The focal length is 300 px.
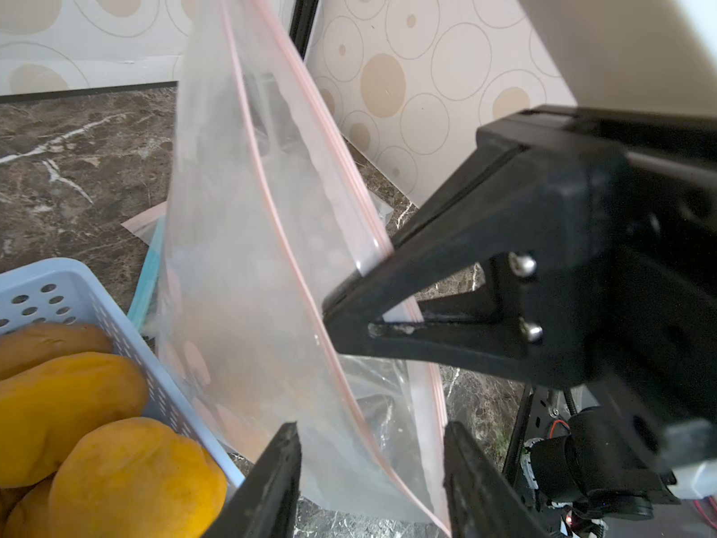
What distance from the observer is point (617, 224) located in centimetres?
6.9

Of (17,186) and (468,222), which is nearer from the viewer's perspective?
(468,222)

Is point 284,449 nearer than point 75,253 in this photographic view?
Yes

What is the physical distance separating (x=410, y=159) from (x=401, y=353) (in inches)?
23.37

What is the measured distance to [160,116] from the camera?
447 millimetres

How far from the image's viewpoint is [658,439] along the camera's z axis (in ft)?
0.21

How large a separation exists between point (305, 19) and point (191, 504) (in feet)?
2.40

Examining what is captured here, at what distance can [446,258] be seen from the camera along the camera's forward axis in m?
0.08

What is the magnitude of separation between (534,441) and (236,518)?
1.450 ft

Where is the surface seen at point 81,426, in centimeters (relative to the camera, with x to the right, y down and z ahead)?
(-15.7, 8.4, 17.8)

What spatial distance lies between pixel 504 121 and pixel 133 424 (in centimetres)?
22.9

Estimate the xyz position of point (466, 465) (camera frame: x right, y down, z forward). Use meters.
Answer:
(0.027, 0.045, 0.073)

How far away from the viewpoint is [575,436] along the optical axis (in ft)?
1.03

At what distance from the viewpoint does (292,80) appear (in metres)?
0.09

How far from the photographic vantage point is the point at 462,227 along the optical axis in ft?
0.25

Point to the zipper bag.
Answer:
[242,261]

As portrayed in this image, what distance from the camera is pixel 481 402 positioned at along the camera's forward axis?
1.339 feet

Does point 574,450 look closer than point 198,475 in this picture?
No
